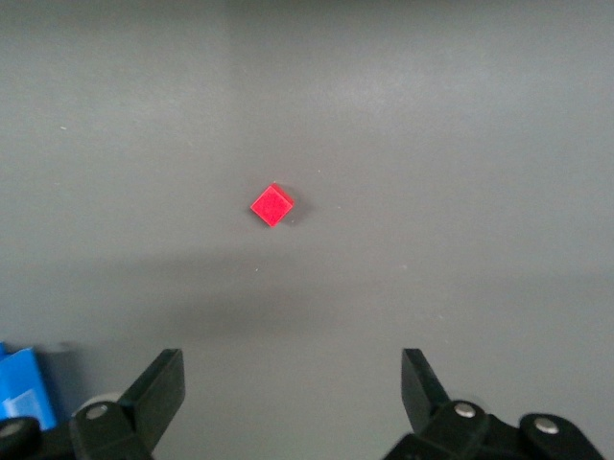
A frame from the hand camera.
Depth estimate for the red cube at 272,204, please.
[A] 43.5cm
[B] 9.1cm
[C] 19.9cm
A

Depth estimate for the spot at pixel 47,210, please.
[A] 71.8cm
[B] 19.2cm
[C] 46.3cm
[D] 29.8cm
C

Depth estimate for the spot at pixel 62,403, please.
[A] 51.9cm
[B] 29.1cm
A

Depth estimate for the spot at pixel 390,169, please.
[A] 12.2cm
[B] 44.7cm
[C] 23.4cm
B

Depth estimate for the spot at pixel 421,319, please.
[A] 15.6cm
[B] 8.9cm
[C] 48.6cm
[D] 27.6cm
C

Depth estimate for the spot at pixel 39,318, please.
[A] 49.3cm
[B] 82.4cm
A

